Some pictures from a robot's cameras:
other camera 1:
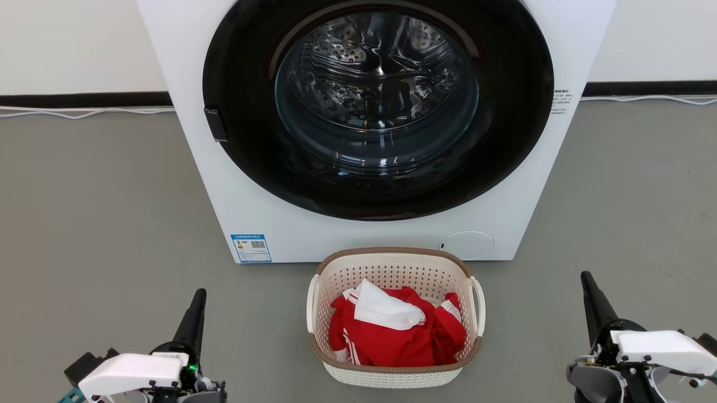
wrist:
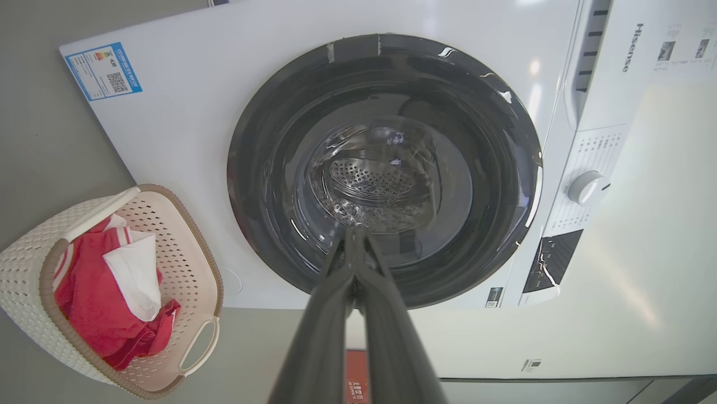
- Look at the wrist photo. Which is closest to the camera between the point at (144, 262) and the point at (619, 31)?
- The point at (619, 31).
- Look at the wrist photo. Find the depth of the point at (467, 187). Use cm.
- 41.6 cm.
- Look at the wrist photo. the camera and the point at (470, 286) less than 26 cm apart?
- Nope.
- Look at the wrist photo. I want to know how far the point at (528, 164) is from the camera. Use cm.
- 35.5 cm.
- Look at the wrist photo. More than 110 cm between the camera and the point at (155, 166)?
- Nope.
